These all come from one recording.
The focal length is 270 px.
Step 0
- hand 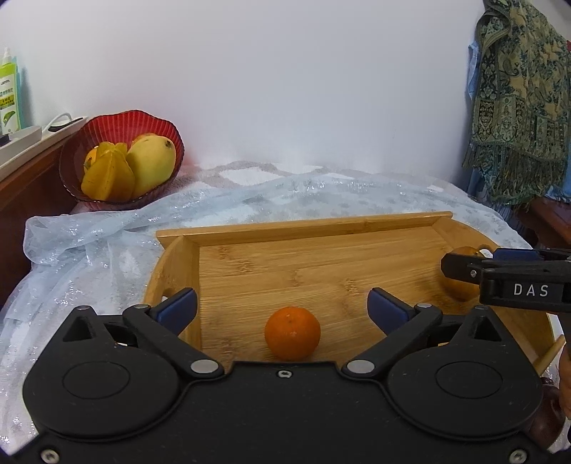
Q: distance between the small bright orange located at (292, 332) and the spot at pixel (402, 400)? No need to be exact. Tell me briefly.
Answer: Around 0.12 meters.
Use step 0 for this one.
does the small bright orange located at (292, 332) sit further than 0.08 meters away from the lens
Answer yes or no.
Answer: Yes.
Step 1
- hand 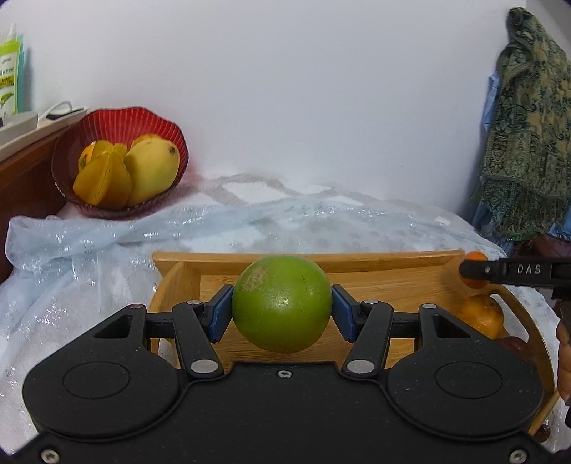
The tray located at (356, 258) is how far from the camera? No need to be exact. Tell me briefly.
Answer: Estimated at 0.27 meters.
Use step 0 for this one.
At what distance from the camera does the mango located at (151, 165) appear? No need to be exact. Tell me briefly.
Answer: Looks like 0.33 meters.
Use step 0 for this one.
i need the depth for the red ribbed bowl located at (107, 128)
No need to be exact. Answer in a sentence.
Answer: That's 0.39 meters.
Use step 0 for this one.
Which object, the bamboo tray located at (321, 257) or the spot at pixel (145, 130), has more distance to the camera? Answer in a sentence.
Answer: The more distant is the spot at pixel (145, 130).
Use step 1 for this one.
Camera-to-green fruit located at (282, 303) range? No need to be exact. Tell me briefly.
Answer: Approximately 0.12 meters.
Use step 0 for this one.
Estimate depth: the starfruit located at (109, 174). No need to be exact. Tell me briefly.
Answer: Close to 0.29 meters.
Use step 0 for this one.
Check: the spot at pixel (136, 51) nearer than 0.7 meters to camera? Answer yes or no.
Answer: Yes.
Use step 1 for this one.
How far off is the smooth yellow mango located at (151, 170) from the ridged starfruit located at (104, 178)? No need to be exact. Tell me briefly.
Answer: Somewhere around 0.06 meters.
